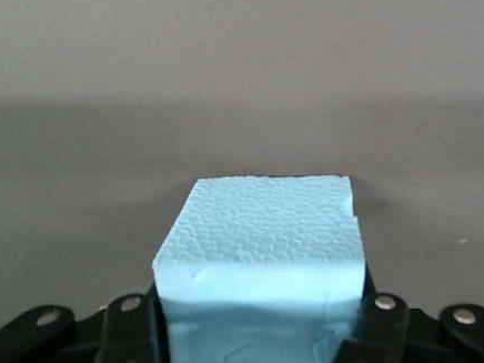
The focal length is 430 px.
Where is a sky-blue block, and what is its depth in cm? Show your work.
Pixel: (260, 261)
Edges: (155, 280), (363, 280)
Apparent span = 363 - 155 = 208 px
Real span: about 5.7 cm
Depth = focal length * real span / apparent span = 430 * 5.7 / 208 = 11.8 cm
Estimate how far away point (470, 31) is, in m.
0.158
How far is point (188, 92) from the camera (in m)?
0.167
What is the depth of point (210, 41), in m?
0.163
